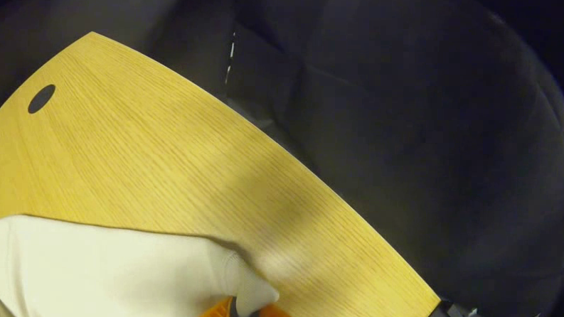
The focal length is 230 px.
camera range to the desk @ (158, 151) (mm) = 180
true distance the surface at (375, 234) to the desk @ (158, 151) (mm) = 204
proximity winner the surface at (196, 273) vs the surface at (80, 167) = surface at (196, 273)
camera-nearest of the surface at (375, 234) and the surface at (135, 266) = surface at (135, 266)
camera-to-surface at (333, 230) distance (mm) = 172
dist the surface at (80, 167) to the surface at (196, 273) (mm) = 167
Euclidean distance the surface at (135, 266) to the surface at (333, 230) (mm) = 163
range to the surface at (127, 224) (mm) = 149
